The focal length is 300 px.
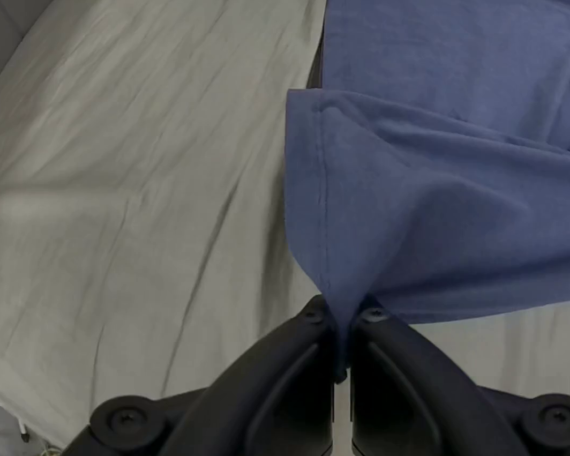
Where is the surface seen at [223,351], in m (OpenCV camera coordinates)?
(-0.040, 0.077, 0.180)

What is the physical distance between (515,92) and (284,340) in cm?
24.7

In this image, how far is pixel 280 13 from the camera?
257 millimetres

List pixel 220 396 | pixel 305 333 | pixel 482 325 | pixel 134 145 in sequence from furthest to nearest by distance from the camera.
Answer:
pixel 134 145, pixel 482 325, pixel 305 333, pixel 220 396

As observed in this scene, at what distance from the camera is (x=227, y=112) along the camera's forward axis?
23.0 centimetres

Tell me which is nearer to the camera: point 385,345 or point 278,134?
point 385,345

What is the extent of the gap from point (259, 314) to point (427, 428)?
140 millimetres

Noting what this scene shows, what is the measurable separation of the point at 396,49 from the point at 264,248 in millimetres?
185

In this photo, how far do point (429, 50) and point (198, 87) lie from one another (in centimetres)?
20.3

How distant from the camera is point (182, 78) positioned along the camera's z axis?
0.828 ft

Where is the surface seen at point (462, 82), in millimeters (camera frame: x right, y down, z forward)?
(135, -110, 187)

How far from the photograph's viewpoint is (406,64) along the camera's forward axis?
199 mm

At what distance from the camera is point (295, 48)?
23.8 centimetres

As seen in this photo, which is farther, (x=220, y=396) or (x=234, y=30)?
(x=234, y=30)

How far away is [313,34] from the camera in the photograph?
23.9 cm

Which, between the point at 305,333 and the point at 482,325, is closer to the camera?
the point at 305,333

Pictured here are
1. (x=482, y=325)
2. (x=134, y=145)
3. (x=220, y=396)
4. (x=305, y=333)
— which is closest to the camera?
(x=220, y=396)

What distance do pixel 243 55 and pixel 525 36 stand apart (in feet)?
0.908

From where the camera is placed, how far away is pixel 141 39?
0.285 metres

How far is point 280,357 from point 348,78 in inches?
7.69

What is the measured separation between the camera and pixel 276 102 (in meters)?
0.224

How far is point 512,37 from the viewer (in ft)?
0.610

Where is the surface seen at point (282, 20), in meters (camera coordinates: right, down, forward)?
(-0.010, -0.202, 0.254)
